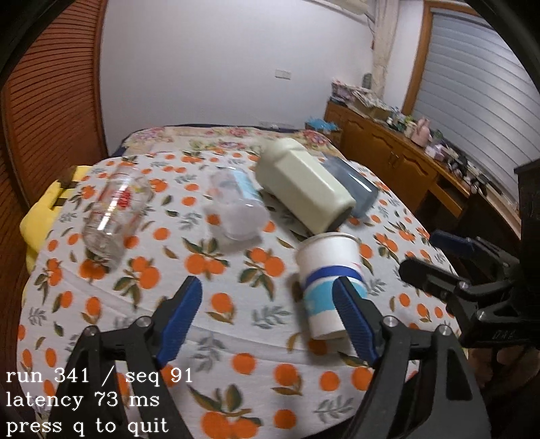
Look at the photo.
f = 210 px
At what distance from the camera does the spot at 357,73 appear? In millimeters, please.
About 1797 mm.

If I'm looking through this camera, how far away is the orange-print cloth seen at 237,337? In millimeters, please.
About 160 mm.

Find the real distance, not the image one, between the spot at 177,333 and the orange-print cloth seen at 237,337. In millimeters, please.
About 100 mm.

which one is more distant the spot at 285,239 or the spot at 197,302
The spot at 285,239.

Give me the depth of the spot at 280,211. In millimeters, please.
About 300 mm.

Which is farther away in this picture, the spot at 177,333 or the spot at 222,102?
The spot at 222,102.

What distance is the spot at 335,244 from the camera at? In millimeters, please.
About 174 mm.

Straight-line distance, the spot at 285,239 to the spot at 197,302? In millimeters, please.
About 172 mm.

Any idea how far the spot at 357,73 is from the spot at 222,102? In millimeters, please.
About 1617 mm.

